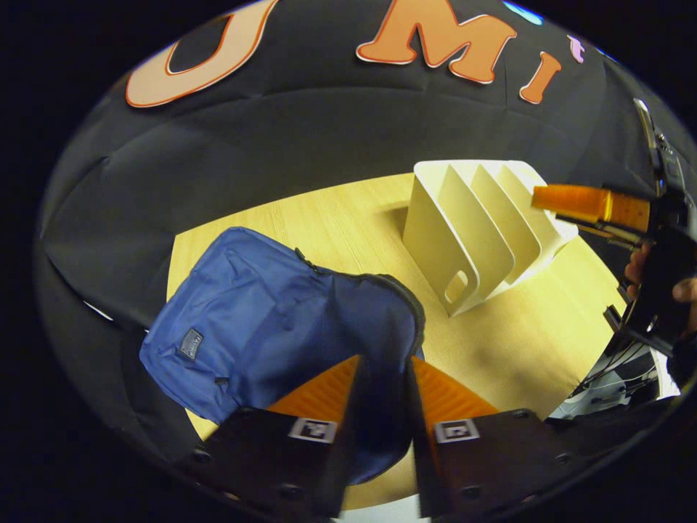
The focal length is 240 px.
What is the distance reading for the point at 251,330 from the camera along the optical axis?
29.3 cm

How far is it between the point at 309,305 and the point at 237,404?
19.5cm

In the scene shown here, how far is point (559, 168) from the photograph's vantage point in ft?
2.59

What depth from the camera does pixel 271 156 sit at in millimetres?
446

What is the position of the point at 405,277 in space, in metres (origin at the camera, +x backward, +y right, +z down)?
(-0.448, 0.112, 0.037)

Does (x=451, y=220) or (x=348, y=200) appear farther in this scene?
(x=348, y=200)

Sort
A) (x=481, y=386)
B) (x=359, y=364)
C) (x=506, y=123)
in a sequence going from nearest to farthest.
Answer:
(x=359, y=364) → (x=481, y=386) → (x=506, y=123)

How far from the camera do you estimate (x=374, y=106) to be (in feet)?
1.31

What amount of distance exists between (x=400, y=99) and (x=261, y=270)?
1.613 feet

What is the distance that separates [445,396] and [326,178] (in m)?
0.58

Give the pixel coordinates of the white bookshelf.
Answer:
(482, 225)

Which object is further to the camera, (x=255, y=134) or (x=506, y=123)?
(x=506, y=123)

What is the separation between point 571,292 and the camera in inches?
15.51

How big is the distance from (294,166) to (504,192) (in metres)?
0.46

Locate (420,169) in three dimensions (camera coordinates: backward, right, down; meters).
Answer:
(-0.363, 0.121, -0.184)

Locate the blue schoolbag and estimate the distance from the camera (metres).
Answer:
[264, 320], 0.302 metres

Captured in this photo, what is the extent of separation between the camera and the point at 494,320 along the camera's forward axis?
375 millimetres

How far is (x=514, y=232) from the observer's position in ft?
1.15

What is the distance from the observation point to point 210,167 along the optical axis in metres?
0.40
